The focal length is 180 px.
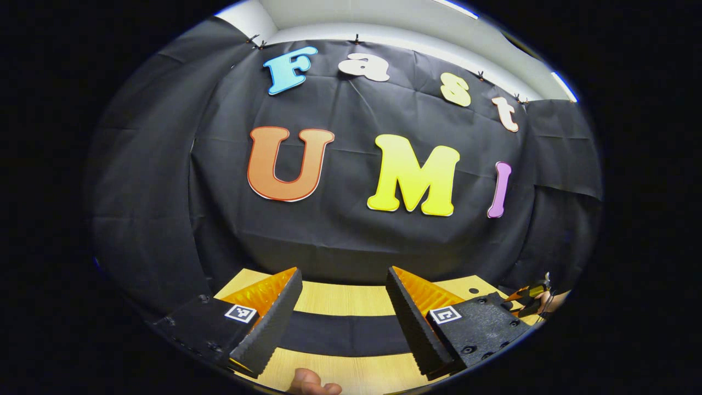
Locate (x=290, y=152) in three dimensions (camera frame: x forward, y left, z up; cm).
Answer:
(57.6, 21.0, 19.5)

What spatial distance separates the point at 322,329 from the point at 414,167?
0.663 meters

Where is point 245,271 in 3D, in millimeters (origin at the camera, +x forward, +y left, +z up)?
(575, 431, -329)

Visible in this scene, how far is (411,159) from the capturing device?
23.53 inches

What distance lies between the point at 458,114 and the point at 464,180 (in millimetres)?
365

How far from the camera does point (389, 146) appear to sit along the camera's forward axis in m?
0.586

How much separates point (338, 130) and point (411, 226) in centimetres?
47.7

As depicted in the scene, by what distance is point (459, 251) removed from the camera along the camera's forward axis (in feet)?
2.138

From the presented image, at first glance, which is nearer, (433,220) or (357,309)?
(357,309)

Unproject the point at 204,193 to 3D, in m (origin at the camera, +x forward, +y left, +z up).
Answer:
(0.518, 0.578, 0.033)

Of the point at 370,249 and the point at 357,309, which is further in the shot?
the point at 370,249

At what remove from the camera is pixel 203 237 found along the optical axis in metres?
0.528

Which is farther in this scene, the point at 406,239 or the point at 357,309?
the point at 406,239

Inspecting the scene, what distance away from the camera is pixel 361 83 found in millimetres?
574

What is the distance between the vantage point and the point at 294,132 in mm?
573

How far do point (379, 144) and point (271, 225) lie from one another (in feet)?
1.658

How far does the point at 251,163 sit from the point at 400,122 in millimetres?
586

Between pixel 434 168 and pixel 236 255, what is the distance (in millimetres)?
909

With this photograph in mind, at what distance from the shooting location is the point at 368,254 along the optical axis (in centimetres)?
60.6

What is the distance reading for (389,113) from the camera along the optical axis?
0.588m

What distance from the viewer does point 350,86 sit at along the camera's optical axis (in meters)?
0.577
